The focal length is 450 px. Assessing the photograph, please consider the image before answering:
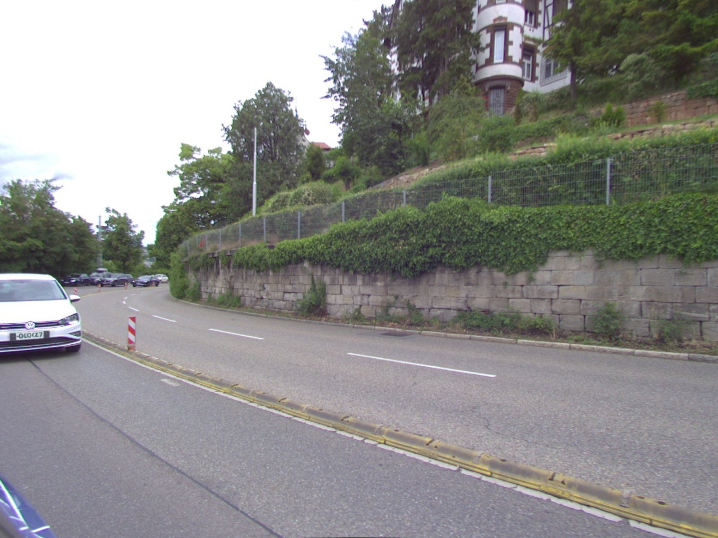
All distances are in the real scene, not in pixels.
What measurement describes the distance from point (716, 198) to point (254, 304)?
15.3 meters

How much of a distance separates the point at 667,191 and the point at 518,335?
3921 mm

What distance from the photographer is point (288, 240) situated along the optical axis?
17227 mm

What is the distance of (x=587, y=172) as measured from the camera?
969cm

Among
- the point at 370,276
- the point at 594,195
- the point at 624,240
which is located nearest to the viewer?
the point at 624,240

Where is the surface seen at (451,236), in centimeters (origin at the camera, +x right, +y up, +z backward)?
(223, 75, -1078)

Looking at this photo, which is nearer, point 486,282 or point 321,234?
point 486,282

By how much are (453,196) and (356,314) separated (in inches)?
176

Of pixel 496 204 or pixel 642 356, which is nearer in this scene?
pixel 642 356

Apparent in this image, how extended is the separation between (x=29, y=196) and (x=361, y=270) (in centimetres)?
5903

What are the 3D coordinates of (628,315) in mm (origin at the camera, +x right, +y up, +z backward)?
(5140, -873, -8551)

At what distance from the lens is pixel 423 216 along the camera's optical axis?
1130 cm

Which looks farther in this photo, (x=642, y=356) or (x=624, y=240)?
(x=624, y=240)

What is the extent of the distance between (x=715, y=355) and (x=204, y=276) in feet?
72.3

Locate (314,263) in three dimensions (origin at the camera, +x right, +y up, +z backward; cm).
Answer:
(-148, 18, -1506)

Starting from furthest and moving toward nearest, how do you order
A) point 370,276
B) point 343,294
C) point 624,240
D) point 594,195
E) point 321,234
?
point 321,234, point 343,294, point 370,276, point 594,195, point 624,240

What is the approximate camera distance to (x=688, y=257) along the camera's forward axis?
7.91 meters

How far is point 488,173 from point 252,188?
63.8ft

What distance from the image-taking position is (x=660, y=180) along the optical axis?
8.79m

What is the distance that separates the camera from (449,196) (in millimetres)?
11378

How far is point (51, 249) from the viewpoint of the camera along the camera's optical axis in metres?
48.2

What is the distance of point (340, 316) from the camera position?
14153mm

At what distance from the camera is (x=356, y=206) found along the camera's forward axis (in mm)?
14363
